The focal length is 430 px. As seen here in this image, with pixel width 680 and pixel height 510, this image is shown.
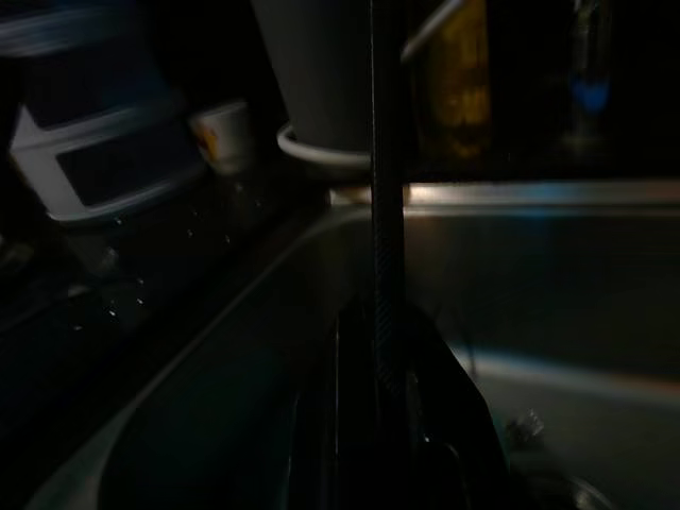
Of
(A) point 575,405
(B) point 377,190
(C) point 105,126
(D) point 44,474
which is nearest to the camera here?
(B) point 377,190

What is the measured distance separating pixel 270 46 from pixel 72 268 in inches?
11.74

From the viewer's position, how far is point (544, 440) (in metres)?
0.38

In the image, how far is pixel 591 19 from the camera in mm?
340

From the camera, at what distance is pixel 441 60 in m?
0.42

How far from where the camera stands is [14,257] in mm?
444

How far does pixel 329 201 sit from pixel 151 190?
241mm

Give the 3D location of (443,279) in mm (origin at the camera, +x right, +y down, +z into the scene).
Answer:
(100, 34, 429)

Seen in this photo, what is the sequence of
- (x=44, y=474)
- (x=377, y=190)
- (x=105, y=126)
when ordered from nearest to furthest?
1. (x=377, y=190)
2. (x=44, y=474)
3. (x=105, y=126)

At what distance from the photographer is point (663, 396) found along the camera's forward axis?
1.208ft

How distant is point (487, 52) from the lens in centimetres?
39.6

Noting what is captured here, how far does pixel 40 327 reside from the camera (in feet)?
1.08

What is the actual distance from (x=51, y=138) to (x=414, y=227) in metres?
0.42

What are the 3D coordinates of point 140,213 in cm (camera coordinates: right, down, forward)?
(-25.4, -4.0, 54.2)

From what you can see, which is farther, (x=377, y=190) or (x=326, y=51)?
(x=326, y=51)

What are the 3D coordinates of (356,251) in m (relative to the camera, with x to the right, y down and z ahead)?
(0.014, 0.006, 0.447)

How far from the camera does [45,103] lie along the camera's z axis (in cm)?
47.9

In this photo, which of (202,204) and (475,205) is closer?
(475,205)

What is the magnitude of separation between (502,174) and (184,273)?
0.952 feet

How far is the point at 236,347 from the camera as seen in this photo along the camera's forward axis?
343mm

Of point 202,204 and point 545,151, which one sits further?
point 202,204

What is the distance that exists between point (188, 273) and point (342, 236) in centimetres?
15.8

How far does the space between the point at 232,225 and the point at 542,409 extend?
1.117ft
